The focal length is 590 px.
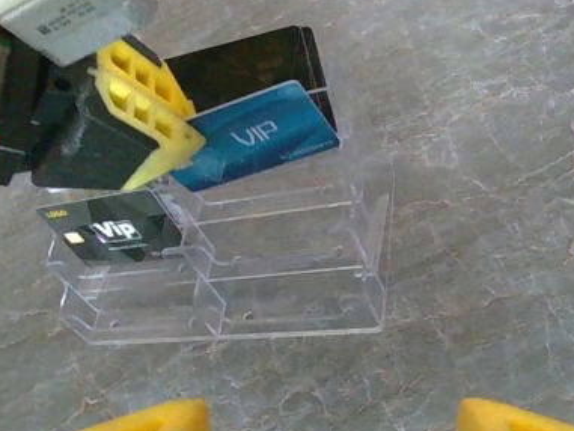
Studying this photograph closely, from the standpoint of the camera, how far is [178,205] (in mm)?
328

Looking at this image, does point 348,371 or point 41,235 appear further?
point 41,235

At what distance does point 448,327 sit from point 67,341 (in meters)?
0.25

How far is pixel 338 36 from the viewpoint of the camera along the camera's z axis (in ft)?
1.47

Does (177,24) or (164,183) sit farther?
(177,24)

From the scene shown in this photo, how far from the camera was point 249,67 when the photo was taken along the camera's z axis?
294 millimetres

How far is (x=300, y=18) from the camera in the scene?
0.48 meters

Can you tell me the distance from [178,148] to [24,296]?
25.2cm

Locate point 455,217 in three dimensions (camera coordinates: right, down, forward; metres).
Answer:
(0.092, 0.001, 0.316)

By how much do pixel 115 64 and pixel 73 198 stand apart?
129 millimetres

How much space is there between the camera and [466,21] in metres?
0.40

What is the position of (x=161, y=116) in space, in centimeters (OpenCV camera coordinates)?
(-5.2, -4.1, 25.0)

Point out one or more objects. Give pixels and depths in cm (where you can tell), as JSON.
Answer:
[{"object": "clear stand", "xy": [297, 273]}, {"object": "blue card", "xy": [253, 137], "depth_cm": 27.6}, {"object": "black card", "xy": [113, 235], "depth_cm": 35.4}]

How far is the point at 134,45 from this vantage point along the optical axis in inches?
9.82

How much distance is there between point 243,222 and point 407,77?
0.15 m

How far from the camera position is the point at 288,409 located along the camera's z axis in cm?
30.0

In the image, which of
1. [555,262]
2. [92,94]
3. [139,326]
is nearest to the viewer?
[92,94]

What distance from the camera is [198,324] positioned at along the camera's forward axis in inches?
13.91
